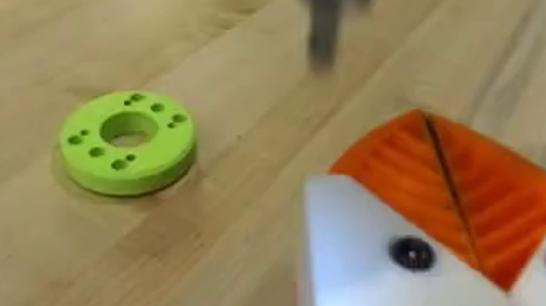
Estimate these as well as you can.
Depth of the spot at pixel x=282, y=225 from the viewer? Roughly is fine. Reply in plain English. I'd estimate 38cm.
Report the depth value at the spot at pixel x=181, y=78. Roughly is fine. Reply in plain English. Estimated at 48cm.
What is the distance between the camera and the spot at pixel x=106, y=204? Roughly is fine. Reply in plain English. Maybe 38cm.
How far does the spot at pixel x=106, y=196 lie from the point of view of this shot? Roughly is fine. Reply in plain English. Somewhere near 39cm.
Compute the depth of the spot at pixel x=27, y=252 in camera coordinates. Roughly is fine. Reply in plain English. About 35cm.
Which of these two is further from the camera: the spot at pixel x=181, y=106, the spot at pixel x=96, y=151? Reply in plain English. The spot at pixel x=181, y=106 is further.
